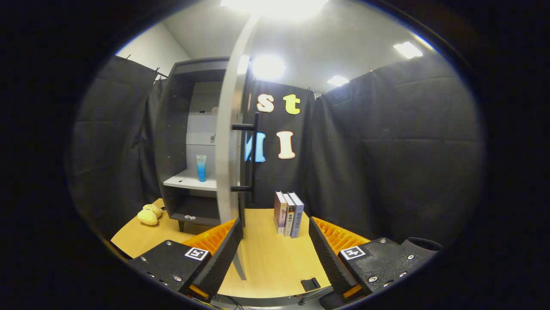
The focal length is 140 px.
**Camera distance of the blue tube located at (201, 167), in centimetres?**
55.8cm, roughly.

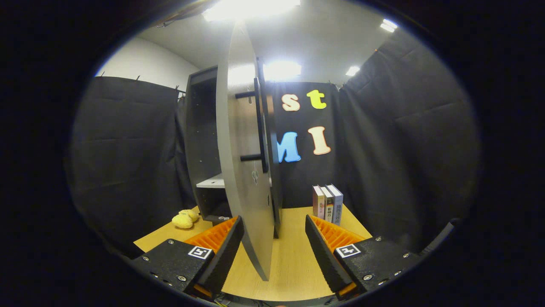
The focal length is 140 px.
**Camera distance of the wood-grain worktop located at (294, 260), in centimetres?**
38.3cm, roughly.

